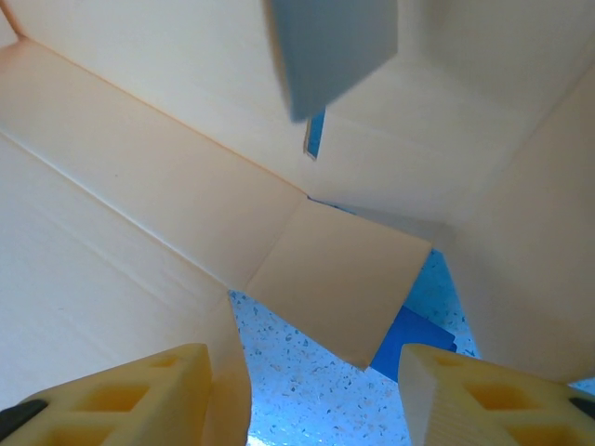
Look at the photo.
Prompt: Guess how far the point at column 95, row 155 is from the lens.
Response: 0.14 m

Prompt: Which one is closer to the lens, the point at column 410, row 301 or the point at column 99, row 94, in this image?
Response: the point at column 99, row 94

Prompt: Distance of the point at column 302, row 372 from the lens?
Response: 0.20 m

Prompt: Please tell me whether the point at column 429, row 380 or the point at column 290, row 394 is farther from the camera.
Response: the point at column 290, row 394

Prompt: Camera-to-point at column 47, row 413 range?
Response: 0.06 m

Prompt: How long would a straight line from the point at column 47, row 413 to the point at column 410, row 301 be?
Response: 0.17 m

